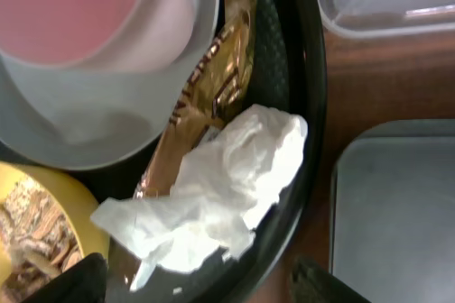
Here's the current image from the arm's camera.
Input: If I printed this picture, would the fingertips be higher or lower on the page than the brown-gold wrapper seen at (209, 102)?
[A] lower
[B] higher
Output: [A] lower
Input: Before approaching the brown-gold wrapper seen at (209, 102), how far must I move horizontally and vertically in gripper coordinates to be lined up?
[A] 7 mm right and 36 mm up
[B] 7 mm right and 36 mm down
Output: [A] 7 mm right and 36 mm up
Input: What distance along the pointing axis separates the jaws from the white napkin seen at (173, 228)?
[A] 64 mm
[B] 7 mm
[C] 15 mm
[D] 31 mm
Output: [D] 31 mm
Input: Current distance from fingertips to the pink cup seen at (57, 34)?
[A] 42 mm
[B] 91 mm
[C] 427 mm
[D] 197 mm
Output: [B] 91 mm
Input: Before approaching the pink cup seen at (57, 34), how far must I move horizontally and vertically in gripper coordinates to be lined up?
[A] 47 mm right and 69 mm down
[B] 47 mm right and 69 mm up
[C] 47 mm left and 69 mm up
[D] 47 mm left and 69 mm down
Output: [C] 47 mm left and 69 mm up
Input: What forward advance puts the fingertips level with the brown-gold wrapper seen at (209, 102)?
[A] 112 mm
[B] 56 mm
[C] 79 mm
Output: [C] 79 mm
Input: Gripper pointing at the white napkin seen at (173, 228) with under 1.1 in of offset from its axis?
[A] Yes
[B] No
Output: [A] Yes
